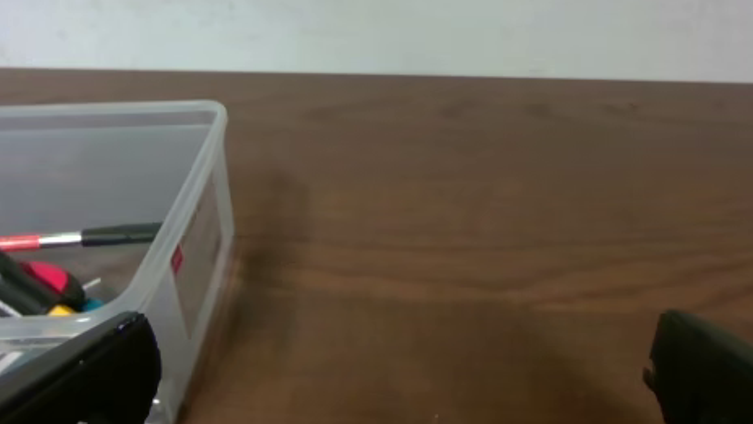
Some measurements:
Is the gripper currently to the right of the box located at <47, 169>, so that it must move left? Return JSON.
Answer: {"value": true}
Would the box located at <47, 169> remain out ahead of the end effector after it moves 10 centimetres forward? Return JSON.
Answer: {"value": true}
